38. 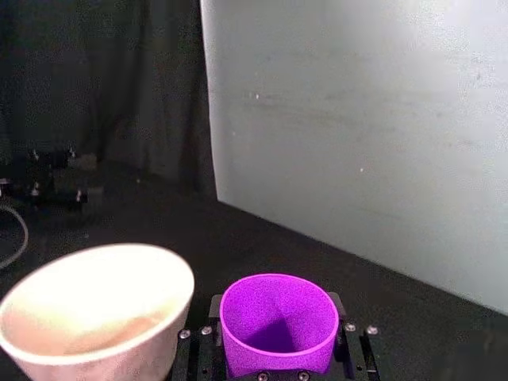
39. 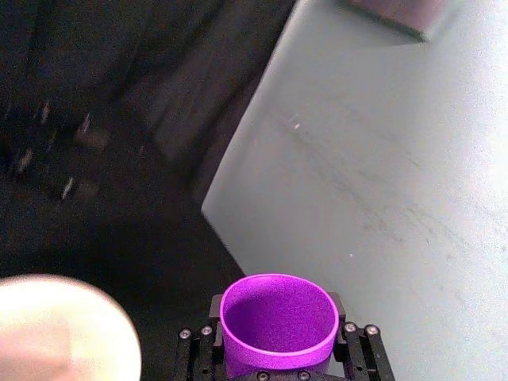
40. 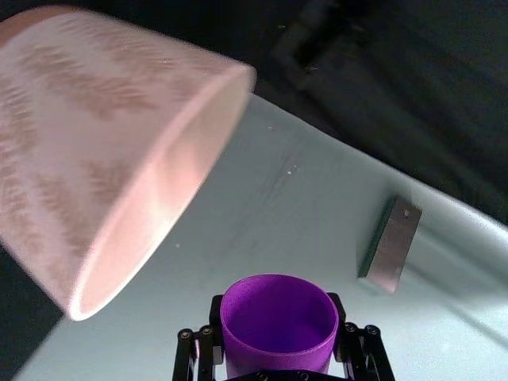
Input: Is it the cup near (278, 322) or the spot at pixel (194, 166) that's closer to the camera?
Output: the cup near (278, 322)
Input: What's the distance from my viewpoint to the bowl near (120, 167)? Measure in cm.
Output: roughly 8.4 centimeters
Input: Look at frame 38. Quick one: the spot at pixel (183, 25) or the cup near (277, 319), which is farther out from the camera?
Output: the spot at pixel (183, 25)
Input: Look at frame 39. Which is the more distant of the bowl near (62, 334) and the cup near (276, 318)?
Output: the bowl
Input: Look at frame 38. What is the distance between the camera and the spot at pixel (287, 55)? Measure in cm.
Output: roughly 76.9 centimeters
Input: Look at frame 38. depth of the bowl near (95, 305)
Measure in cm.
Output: roughly 28.9 centimeters
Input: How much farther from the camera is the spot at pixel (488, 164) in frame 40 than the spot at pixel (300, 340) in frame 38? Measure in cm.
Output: 63.2 centimeters
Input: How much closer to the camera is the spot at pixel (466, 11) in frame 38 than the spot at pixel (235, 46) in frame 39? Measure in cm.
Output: 28.8 centimeters
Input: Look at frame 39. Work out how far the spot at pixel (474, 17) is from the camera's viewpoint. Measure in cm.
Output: roughly 57.3 centimeters
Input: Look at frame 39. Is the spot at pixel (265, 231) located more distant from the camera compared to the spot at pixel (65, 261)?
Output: yes
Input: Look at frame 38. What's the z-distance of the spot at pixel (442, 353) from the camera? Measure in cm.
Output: roughly 29.2 centimeters
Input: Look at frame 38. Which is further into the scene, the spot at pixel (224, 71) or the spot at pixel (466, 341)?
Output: the spot at pixel (224, 71)
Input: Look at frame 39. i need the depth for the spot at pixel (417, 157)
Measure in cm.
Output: roughly 61.9 centimeters
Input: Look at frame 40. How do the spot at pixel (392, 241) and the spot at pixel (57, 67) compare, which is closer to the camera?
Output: the spot at pixel (57, 67)
